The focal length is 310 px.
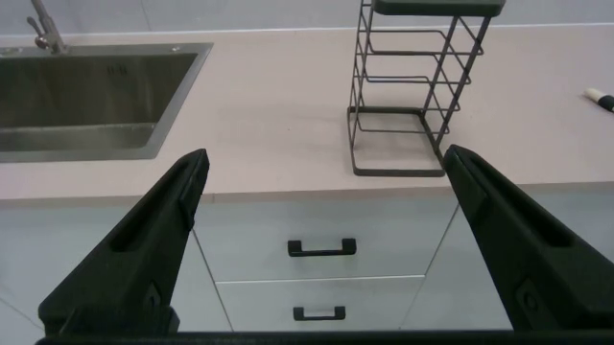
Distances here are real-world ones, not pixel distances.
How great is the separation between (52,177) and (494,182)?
0.47 m

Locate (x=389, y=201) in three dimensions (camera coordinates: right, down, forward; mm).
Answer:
(109, 30, 404)

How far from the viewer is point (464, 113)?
0.50 metres

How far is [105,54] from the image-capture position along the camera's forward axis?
67.9cm

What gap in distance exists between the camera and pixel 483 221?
10.3 cm

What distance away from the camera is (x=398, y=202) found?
0.41 meters

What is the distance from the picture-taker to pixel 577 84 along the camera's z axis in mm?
579

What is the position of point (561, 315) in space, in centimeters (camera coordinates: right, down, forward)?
(5.8, 3.1, 7.0)

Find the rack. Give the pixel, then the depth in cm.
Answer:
(413, 96), 54.2 cm

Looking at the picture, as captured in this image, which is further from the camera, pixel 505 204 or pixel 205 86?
pixel 205 86

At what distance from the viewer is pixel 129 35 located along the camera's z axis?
0.77 meters

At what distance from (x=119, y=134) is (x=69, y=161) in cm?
34.8

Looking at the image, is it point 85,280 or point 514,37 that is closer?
point 85,280

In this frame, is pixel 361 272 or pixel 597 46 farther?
pixel 597 46

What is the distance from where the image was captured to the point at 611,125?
0.48m

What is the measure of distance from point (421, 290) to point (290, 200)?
0.36m

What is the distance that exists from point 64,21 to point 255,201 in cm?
76.7

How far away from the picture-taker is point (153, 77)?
69.7cm
